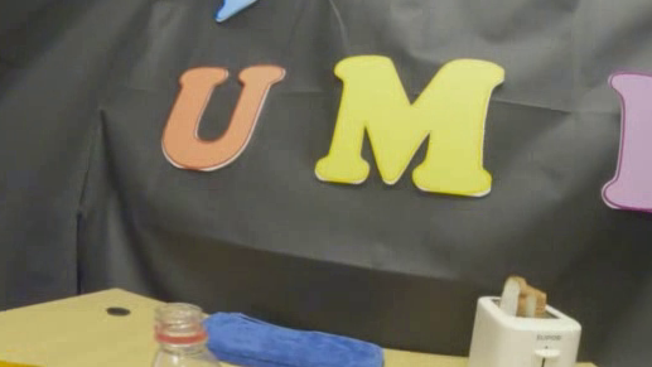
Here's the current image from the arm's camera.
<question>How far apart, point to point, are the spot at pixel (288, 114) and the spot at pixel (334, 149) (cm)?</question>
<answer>16.0</answer>
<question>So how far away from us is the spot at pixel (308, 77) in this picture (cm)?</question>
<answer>88.9</answer>
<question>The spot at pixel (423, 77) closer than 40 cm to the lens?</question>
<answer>no</answer>
